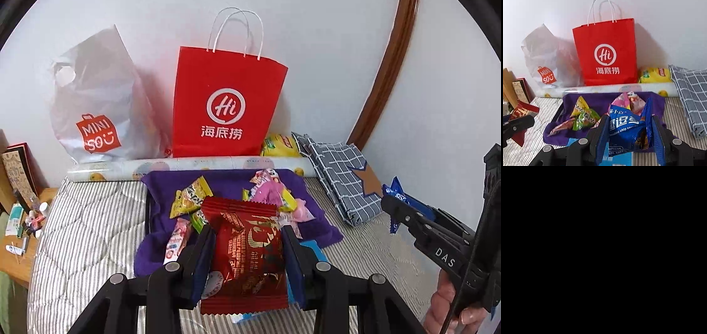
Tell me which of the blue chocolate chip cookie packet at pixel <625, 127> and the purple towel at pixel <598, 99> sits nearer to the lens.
The blue chocolate chip cookie packet
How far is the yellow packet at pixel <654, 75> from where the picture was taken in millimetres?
Approx. 477 millimetres
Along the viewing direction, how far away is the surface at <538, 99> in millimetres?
Approx. 558 millimetres
